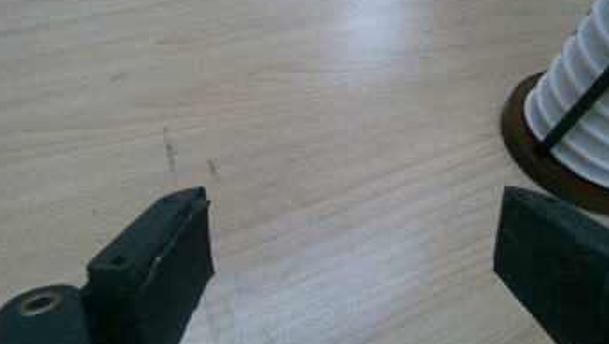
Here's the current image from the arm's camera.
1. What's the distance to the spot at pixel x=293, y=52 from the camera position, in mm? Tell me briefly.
The estimated depth of the spot at pixel x=293, y=52 from the camera is 275 mm.
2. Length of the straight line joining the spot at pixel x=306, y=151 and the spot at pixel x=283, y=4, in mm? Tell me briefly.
Between the spot at pixel x=306, y=151 and the spot at pixel x=283, y=4, the distance is 146 mm.
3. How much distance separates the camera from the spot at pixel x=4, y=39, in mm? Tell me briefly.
Along the camera's viewing axis, the spot at pixel x=4, y=39 is 272 mm out.
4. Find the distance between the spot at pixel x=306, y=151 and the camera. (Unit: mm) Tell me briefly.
In camera coordinates, the spot at pixel x=306, y=151 has a depth of 226 mm.
